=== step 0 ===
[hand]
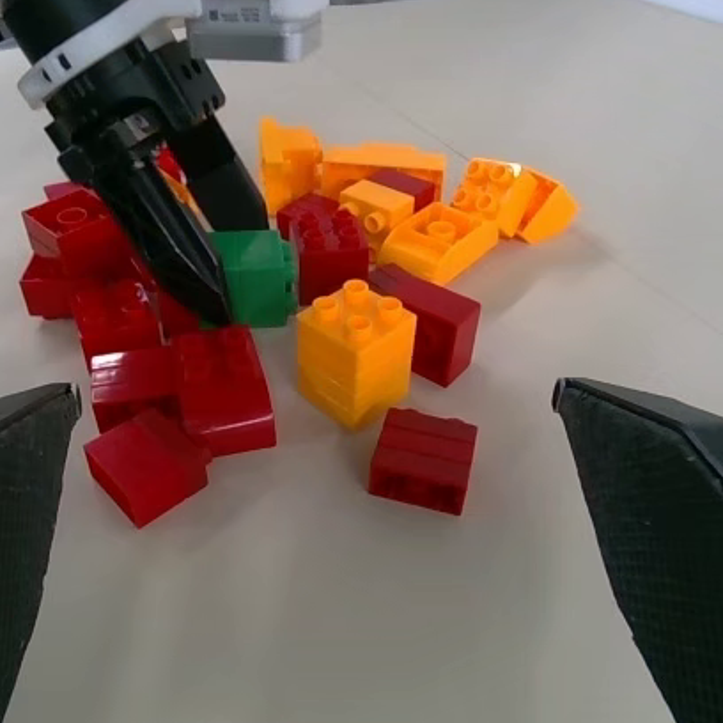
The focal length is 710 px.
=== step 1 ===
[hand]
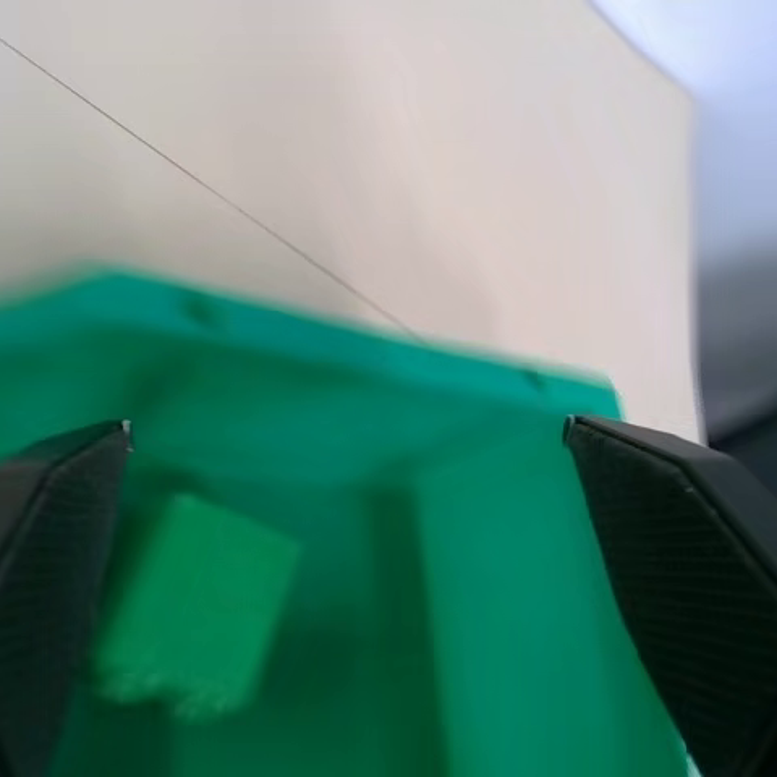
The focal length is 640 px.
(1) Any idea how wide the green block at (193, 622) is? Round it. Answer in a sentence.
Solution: The physical width of the green block at (193, 622) comes out to 4 cm.
